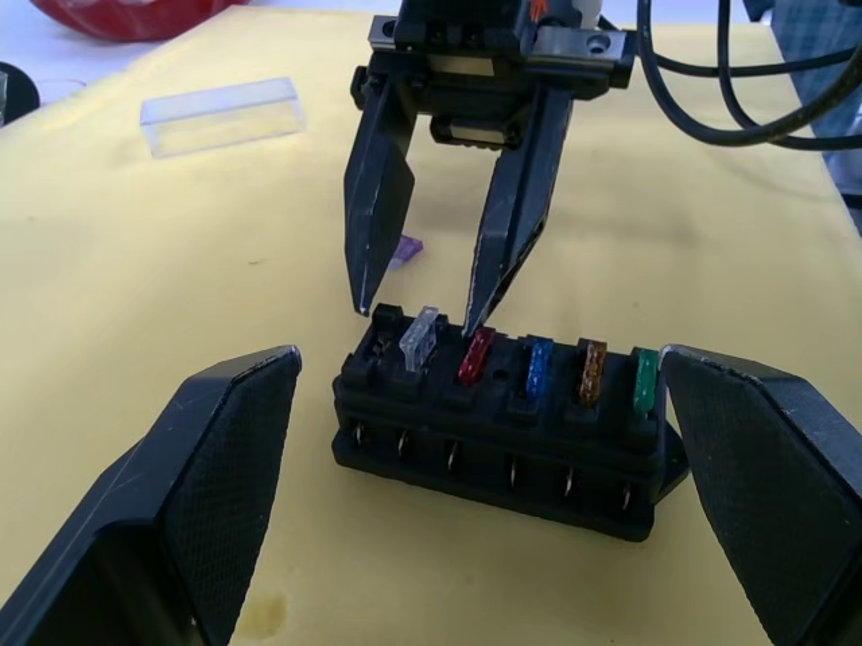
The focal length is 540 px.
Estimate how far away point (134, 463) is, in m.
0.063
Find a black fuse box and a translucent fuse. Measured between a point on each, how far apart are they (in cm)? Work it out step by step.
Black fuse box: at (552, 458), depth ~ 14.1 cm
Translucent fuse: at (418, 342), depth ~ 15.4 cm
Offset across the image ~ 4.7 cm
Depth offset = 15.4 - 14.1 = 1.3 cm
Straight-line distance = sqrt(offset across the image**2 + depth offset**2) = sqrt(4.7**2 + 1.3**2) = 4.9 cm
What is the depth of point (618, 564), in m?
0.145
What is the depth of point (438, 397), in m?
0.150
